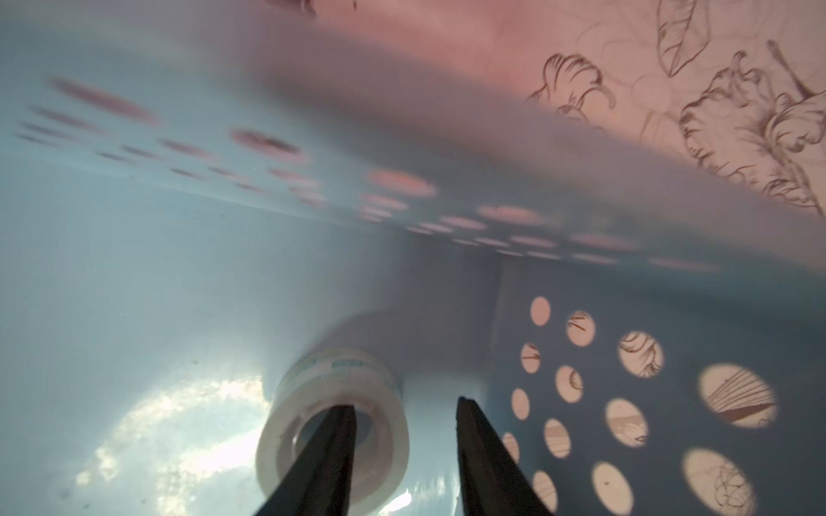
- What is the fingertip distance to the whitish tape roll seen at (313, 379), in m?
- 0.03 meters
